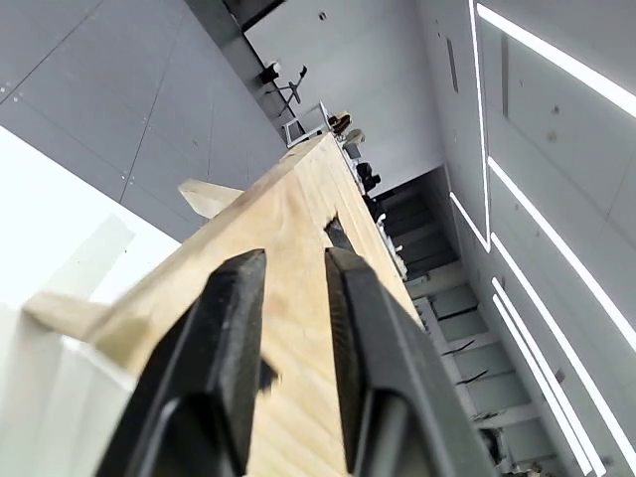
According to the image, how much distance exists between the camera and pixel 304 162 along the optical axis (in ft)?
0.771

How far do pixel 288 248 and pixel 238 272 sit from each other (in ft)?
0.409

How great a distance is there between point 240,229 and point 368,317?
116 millimetres

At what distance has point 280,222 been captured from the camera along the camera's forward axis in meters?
0.195

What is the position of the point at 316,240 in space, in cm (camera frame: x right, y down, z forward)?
(0.5, -0.5, 23.3)

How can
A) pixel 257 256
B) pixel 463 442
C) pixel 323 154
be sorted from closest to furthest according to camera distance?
pixel 463 442 < pixel 257 256 < pixel 323 154

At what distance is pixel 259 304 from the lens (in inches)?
3.28

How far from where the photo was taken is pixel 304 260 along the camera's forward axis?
21.3cm

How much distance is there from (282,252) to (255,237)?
26 millimetres

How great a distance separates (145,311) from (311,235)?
0.443 feet

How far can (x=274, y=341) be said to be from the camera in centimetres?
17.6

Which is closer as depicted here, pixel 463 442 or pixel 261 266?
pixel 463 442

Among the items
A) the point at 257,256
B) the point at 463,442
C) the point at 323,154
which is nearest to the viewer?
the point at 463,442

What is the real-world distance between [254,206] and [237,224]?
18 mm

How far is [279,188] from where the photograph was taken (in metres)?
0.196

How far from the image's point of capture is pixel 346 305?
0.220 ft

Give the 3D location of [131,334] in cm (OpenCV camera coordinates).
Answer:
(-6.2, 3.0, 10.5)

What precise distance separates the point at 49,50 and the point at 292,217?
1.336 m

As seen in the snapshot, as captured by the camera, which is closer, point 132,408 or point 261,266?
point 132,408

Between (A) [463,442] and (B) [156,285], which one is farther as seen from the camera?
(B) [156,285]

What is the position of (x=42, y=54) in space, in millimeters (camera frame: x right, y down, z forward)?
(-882, -636, 965)

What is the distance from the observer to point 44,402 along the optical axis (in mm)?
257

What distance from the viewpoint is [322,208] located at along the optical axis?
0.826 ft
